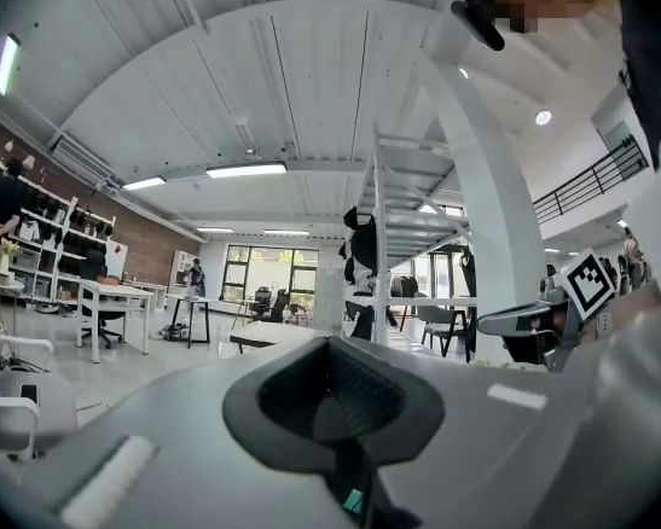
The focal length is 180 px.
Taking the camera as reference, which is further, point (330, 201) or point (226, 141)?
point (330, 201)

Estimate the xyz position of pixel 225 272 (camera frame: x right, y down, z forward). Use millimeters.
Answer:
(-2957, 257, 4721)

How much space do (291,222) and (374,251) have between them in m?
3.824

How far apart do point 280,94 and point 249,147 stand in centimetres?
99.5

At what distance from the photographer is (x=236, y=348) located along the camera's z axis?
2695 millimetres

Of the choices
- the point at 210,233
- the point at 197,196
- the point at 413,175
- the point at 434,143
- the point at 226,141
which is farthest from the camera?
the point at 210,233

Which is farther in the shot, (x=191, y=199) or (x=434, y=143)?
(x=191, y=199)

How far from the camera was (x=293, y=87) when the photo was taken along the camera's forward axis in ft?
4.338

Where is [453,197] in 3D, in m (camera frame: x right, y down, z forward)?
(4.655, -2.451, 5.823)

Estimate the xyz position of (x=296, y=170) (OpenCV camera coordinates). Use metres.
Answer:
(-0.489, -1.349, 2.397)

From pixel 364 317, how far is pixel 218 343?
308.3cm

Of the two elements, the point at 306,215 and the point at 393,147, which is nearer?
the point at 393,147

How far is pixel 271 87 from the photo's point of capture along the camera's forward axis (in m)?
1.304

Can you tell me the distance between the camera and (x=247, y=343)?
4.188 feet

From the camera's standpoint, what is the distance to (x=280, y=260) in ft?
16.058

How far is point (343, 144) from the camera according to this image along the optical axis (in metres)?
2.119

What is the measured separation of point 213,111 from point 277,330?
8.438ft

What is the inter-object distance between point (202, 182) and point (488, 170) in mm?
4182

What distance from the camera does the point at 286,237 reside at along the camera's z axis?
491.7cm

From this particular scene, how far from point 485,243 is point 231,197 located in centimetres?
429.8

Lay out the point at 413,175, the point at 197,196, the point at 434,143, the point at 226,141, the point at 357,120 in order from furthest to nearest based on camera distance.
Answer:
the point at 197,196 > the point at 226,141 > the point at 357,120 > the point at 413,175 > the point at 434,143

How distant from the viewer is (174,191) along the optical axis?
3.122 meters

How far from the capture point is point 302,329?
1848mm
